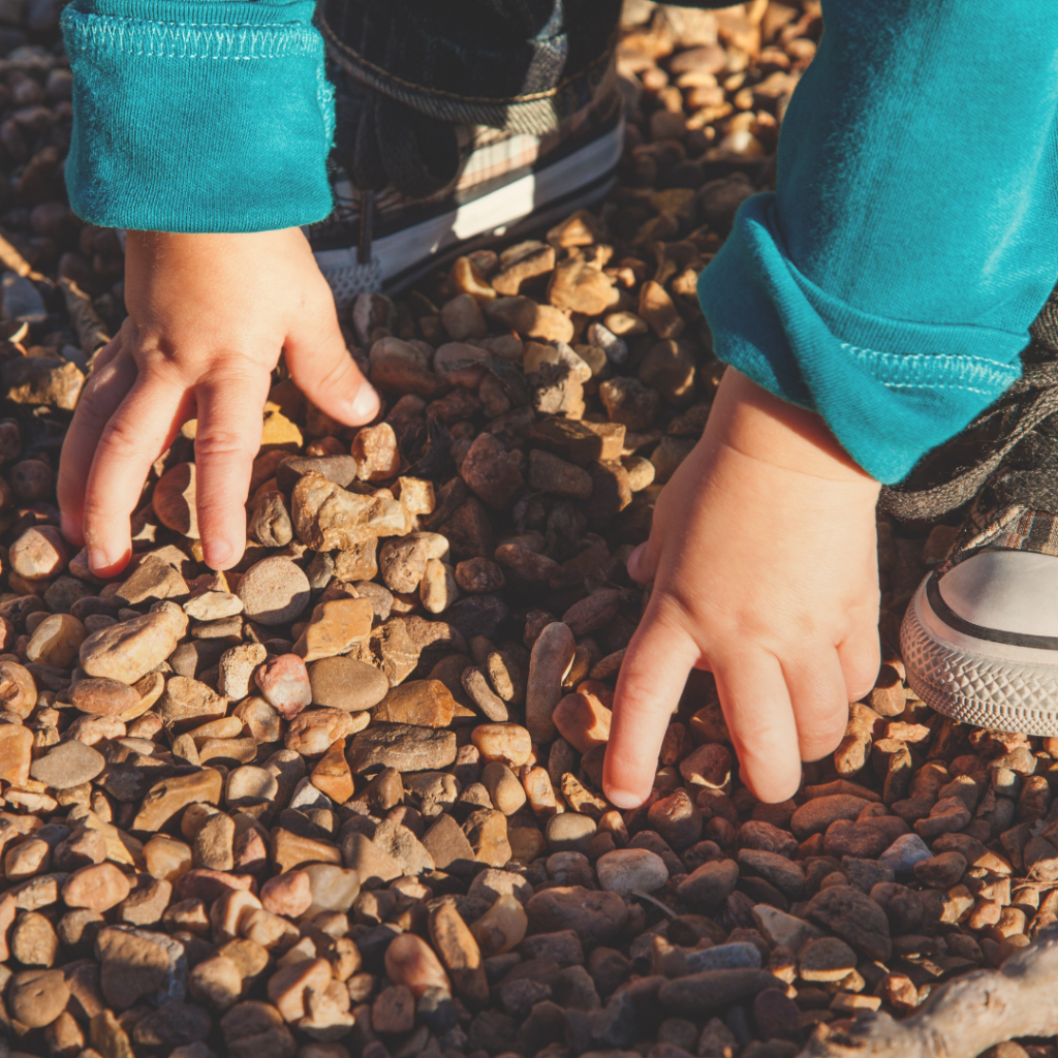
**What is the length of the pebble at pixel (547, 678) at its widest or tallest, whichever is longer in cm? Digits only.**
3.3

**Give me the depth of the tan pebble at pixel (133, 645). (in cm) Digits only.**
37.8

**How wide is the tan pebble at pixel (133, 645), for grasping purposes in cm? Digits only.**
1.5

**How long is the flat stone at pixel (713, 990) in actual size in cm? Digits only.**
2.6

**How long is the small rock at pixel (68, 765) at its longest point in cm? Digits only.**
1.9

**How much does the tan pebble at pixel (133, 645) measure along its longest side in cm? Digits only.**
3.0

